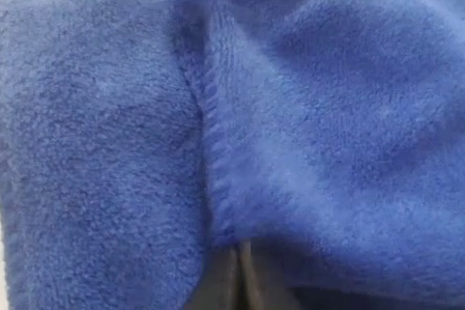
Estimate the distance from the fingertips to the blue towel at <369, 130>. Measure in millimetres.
54 mm
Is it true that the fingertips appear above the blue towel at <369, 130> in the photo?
no
